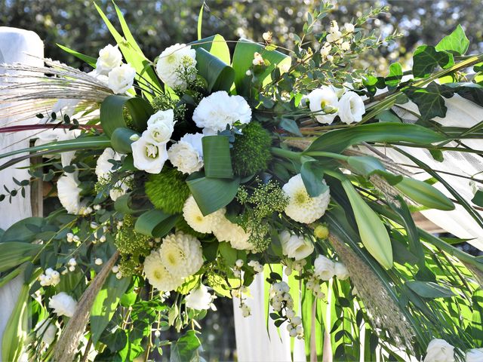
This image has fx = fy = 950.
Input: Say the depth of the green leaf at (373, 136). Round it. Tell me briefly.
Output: Measured from the camera, the green leaf at (373, 136) is 44 inches away.
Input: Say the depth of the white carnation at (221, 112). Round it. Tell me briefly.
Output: Measured from the camera, the white carnation at (221, 112) is 46 inches away.
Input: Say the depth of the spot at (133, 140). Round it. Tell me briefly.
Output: Measured from the camera, the spot at (133, 140) is 45 inches away.
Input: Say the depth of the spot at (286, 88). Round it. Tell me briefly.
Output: Measured from the camera, the spot at (286, 88) is 47 inches away.
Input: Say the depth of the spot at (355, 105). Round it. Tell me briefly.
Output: Measured from the camera, the spot at (355, 105) is 47 inches away.
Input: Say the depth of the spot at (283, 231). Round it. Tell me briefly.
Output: Measured from the camera, the spot at (283, 231) is 47 inches away.
